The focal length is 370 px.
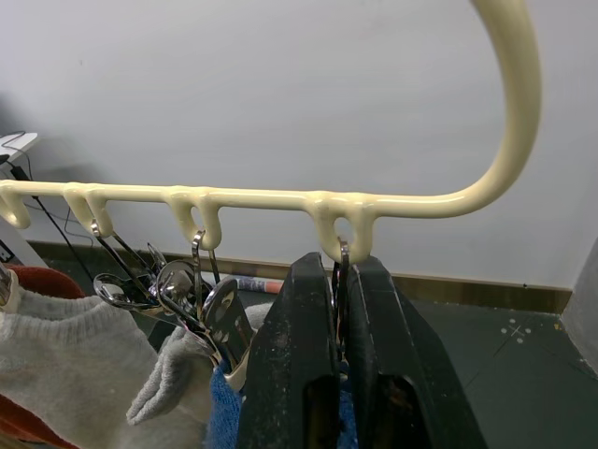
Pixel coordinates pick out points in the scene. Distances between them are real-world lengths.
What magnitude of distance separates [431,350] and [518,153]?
0.045m

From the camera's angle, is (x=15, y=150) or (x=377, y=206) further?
(x=15, y=150)

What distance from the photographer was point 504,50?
71mm

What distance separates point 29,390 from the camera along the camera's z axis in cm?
21.9

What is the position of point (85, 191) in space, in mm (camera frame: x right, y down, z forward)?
(-62, -10, 108)

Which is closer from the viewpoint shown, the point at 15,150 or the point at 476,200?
the point at 476,200

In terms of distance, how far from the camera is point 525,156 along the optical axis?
76 mm

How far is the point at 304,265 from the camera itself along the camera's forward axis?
0.084m

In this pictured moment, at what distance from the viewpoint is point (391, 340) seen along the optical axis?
65mm

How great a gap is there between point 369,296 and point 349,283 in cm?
1.0

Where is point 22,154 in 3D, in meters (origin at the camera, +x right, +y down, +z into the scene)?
(-0.724, -0.184, 0.964)

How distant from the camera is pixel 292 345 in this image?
0.064m

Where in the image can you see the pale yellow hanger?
(411,202)

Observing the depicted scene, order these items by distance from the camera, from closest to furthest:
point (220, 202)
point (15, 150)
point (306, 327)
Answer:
point (306, 327), point (220, 202), point (15, 150)

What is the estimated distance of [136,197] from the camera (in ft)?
0.352

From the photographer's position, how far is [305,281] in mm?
79

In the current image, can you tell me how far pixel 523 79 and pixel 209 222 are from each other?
81 millimetres

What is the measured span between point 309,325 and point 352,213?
29mm
